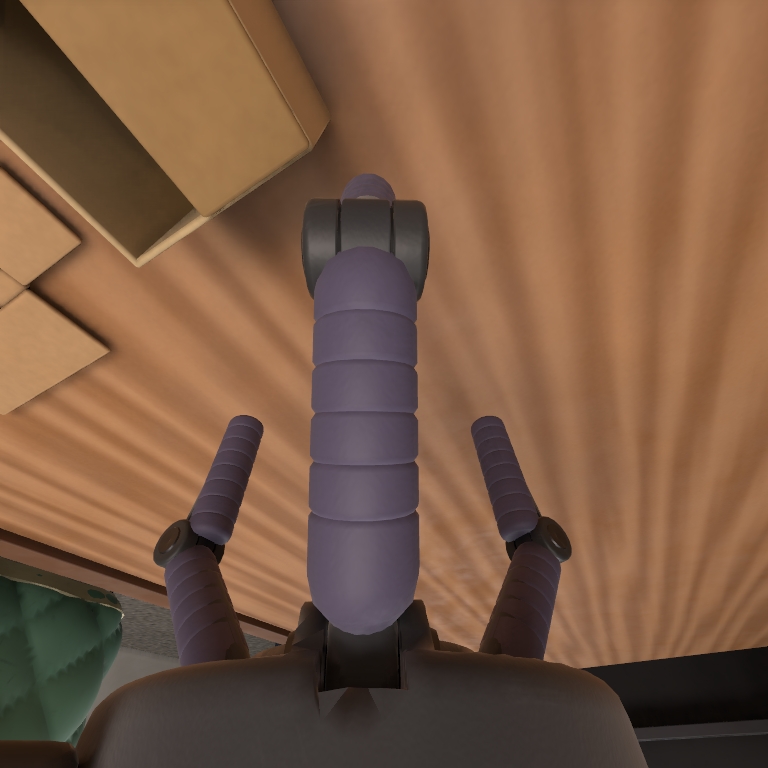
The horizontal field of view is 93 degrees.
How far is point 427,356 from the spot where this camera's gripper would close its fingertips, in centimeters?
9.5

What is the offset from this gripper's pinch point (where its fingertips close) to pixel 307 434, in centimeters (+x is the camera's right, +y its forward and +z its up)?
(-5.1, 13.6, -4.2)

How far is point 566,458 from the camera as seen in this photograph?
0.298 meters

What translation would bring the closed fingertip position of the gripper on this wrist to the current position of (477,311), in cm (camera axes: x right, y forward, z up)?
(5.8, 6.8, 3.5)

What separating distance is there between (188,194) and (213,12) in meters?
0.040

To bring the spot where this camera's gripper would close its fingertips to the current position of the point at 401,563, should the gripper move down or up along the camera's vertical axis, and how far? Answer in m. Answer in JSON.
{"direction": "down", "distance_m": 0.025}

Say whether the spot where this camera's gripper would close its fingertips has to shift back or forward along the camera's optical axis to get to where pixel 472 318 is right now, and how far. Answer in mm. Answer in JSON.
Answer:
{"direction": "forward", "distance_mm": 71}

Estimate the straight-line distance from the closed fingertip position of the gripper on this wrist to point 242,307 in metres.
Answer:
0.101

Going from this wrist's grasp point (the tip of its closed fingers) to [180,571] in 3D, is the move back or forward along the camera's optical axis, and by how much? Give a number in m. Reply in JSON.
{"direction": "back", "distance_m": 0.032}

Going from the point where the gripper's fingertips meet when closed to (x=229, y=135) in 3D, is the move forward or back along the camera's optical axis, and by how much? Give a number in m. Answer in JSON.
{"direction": "back", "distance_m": 0.042}

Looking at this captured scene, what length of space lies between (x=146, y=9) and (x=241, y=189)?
0.036m

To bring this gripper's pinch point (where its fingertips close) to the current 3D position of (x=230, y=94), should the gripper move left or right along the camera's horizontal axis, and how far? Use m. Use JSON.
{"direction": "left", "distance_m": 0.031}

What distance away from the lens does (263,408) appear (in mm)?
249

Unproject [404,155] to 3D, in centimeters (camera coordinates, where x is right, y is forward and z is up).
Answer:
(0.8, 14.9, 9.4)

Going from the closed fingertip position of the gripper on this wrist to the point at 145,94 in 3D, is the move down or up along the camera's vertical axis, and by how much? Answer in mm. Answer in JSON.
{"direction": "up", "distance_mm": 64}

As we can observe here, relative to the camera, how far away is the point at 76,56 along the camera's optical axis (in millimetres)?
81

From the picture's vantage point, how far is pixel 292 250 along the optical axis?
0.573ft

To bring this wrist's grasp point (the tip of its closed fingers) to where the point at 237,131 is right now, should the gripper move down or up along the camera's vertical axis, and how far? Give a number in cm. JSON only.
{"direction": "up", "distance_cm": 5.8}

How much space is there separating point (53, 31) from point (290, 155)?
52 millimetres

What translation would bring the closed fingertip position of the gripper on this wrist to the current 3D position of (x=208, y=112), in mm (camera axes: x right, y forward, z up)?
(-37, -45, 61)
